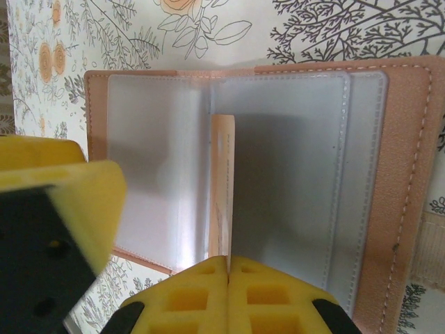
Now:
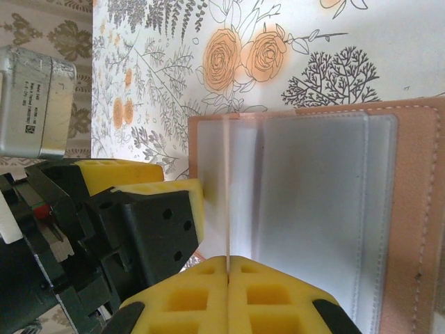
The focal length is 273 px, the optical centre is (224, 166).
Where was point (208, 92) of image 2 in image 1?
[166, 14]
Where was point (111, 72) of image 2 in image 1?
[33, 8]
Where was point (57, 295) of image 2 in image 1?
moved
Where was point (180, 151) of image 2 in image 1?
hidden
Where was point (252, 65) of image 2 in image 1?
out of view
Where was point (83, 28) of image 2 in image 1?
out of view
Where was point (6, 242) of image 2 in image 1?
out of view
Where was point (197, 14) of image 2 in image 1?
out of view
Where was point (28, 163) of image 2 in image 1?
out of view
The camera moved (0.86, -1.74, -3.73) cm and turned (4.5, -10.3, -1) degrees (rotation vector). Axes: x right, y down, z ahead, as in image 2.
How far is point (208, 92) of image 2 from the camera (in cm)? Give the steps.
In image 1: (166, 14)
Lens distortion: small
Corrected for the turn = (166, 14) rotated by (-4.5, 10.3, 1) degrees = (219, 43)
Shift in y = 43 − 92 = -49 px
Pixels from centre = 43 − 166 = -123 px
Depth = (focal length × move down − pixels from centre × move ahead) / shift = (273 × (-1.74) − (-123) × (-3.73)) / (-49) = (-475.02 − 458.79) / (-49) = -933.81 / (-49) = 19.1 cm
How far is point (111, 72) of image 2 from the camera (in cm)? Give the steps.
In image 1: (33, 8)
Lens distortion: small
Corrected for the turn = (33, 8) rotated by (-4.5, 10.3, 1) degrees = (106, 46)
Shift in y = 46 − 72 = -26 px
Pixels from centre = 46 − 166 = -120 px
Depth = (focal length × move down − pixels from centre × move ahead) / shift = (273 × (-1.74) − (-120) × (-3.73)) / (-26) = (-475.02 − 447.6) / (-26) = -922.62 / (-26) = 35.5 cm
